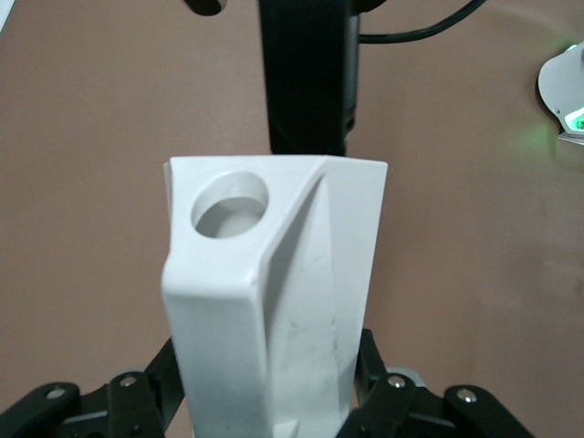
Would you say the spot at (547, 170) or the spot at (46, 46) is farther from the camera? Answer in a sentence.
The spot at (547, 170) is the more distant one.
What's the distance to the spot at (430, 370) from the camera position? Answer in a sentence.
It's 54.8 cm away.
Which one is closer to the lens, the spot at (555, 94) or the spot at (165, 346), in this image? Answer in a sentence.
The spot at (165, 346) is the nearer one.
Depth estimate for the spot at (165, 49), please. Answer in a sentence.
I'd estimate 59.2 cm.
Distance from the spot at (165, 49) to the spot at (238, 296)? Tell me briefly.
approx 61.9 cm
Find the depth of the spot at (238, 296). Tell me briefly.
9.7 cm from the camera.
